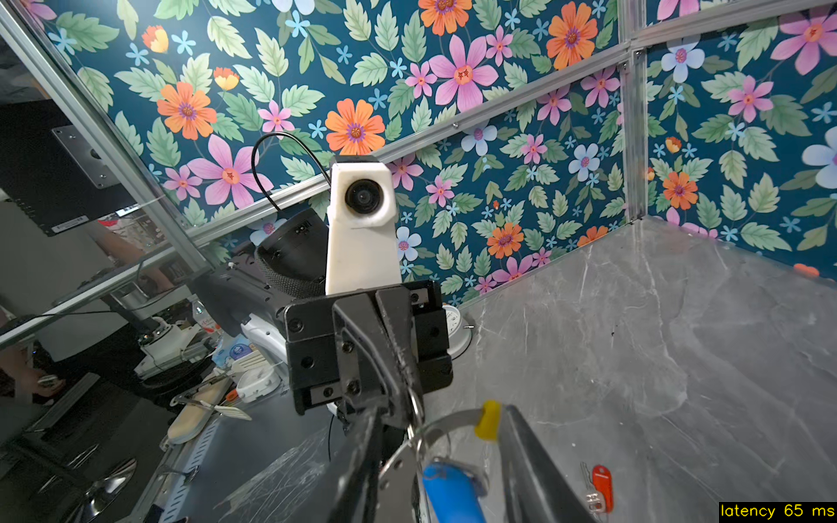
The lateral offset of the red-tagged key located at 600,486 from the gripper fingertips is 0.202 m right.
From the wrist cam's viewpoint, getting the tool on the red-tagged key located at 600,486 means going down.
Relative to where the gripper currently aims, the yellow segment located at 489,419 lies 0.017 m right and 0.004 m up.
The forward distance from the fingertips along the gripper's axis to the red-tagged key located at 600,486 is 0.140 m.
